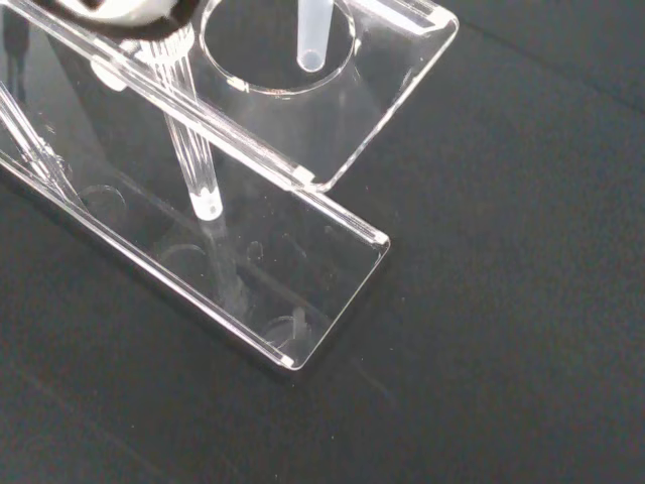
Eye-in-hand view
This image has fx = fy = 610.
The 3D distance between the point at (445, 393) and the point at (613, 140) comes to 20.3 centimetres.
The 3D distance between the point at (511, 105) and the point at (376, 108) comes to 26.4 centimetres.
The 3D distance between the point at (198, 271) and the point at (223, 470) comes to 10.7 centimetres.
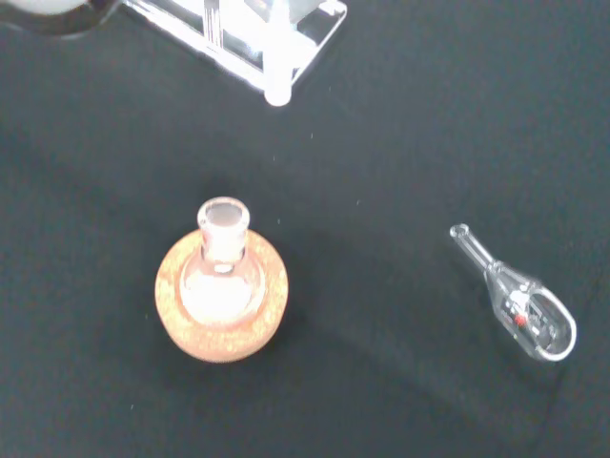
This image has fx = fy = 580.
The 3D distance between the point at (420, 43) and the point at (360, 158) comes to 11.9 centimetres.
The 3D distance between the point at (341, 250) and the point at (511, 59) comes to 22.0 centimetres.
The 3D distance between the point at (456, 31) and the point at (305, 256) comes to 23.3 centimetres.
